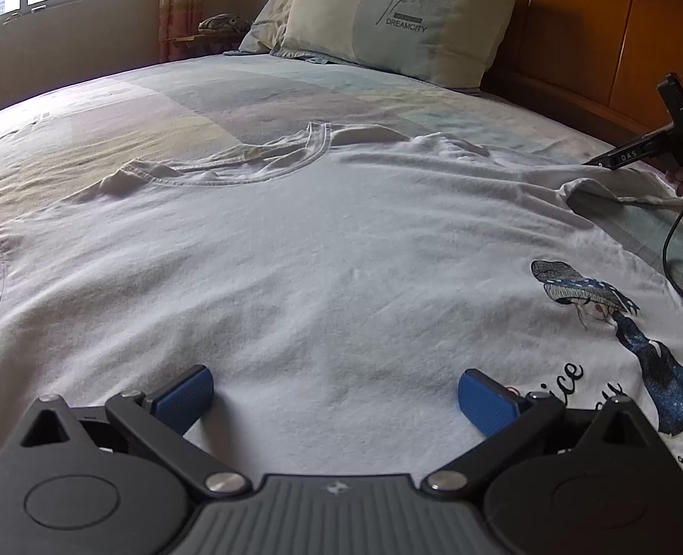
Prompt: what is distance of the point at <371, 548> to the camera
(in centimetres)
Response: 4.4 cm or so.

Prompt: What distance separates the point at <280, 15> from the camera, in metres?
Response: I'd say 1.180 m.

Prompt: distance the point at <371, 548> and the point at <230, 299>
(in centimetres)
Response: The distance is about 14.8 cm.

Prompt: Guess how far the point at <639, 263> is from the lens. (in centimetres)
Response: The point at <639, 263> sits about 24.4 cm away.

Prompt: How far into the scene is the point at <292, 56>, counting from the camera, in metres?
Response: Approximately 1.060 m.

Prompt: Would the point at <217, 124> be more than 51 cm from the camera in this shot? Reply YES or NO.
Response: NO.

